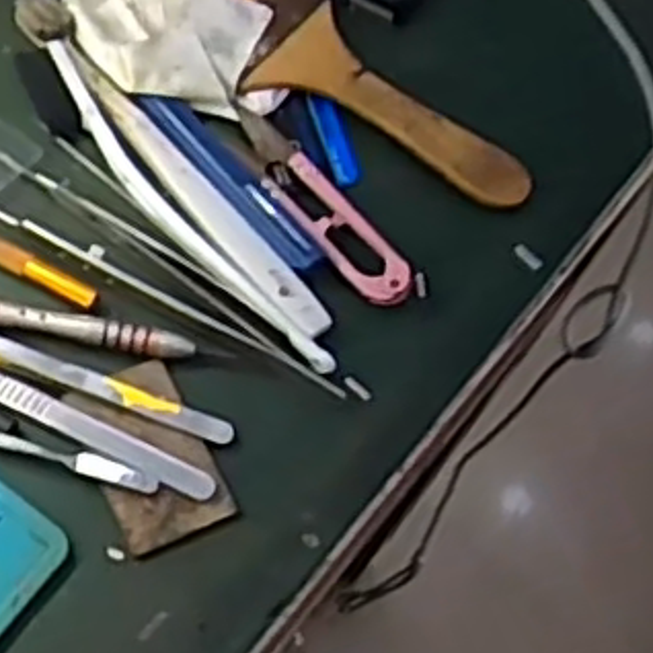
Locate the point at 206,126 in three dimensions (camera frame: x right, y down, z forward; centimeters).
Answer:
(-4.6, -7.7, 44.7)

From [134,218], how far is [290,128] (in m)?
0.075

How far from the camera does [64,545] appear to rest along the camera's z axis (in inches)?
14.42

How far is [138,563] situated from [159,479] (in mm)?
27

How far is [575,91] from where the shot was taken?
44.6 centimetres

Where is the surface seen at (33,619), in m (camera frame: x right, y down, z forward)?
(-0.089, 0.089, 0.356)

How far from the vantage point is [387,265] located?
0.424 m

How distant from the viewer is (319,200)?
43.8 cm

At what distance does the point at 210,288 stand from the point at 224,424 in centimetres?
5.3

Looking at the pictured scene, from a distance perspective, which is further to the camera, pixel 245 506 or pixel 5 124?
pixel 5 124

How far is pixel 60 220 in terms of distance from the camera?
41.7 centimetres

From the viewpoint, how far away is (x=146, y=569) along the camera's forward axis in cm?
36.9

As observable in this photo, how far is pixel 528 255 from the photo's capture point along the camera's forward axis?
45.0cm

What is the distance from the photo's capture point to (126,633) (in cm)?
35.9

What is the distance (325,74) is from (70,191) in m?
0.113

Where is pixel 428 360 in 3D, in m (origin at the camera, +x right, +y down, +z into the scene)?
(0.035, 0.012, 0.424)

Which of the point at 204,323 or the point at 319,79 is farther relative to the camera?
the point at 319,79

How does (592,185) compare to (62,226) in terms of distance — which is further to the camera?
(592,185)

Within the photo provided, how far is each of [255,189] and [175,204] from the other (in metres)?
0.031

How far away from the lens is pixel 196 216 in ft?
1.403

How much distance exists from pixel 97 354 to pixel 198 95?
0.376 feet
